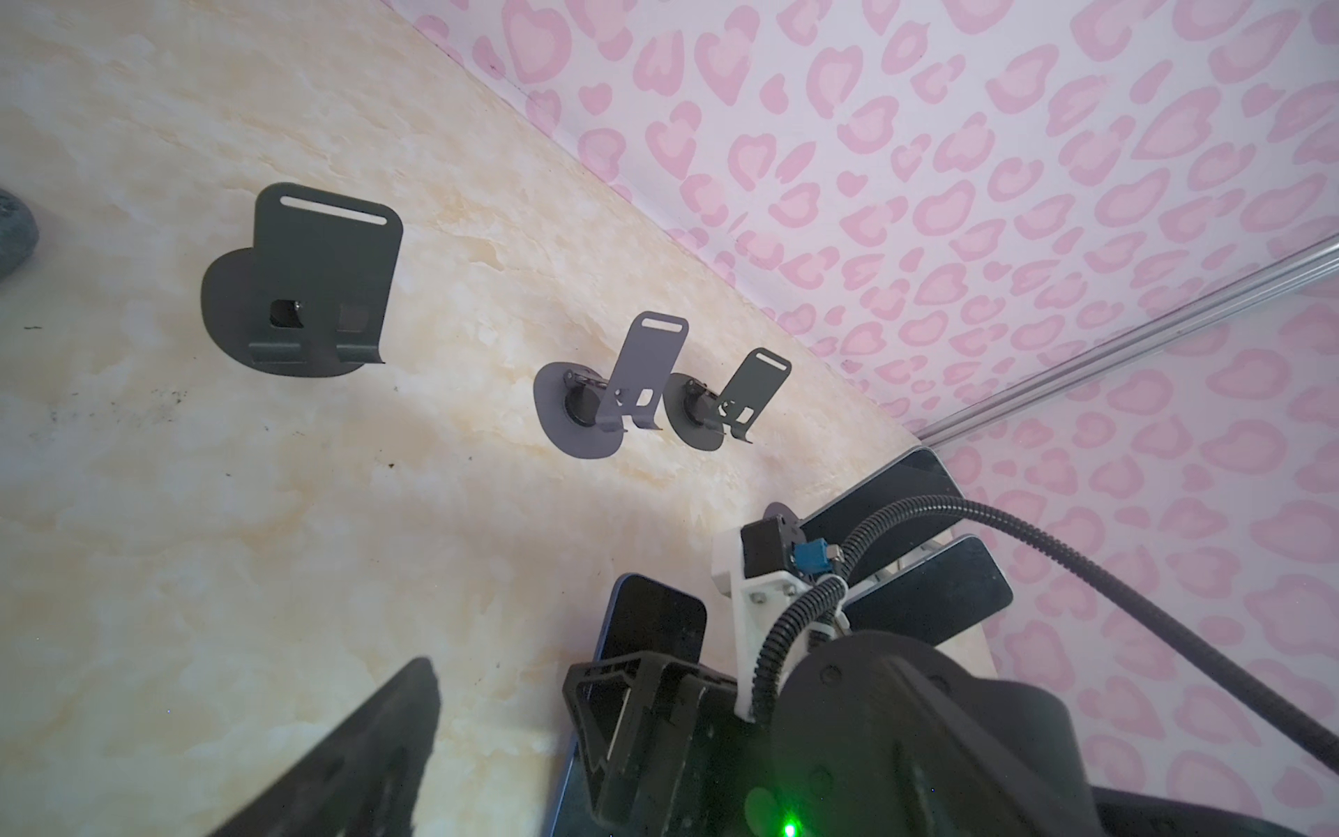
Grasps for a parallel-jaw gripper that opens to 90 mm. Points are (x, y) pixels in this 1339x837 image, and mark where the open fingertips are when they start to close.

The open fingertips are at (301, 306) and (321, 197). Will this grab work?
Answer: Yes

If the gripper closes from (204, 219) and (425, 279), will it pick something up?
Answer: Yes

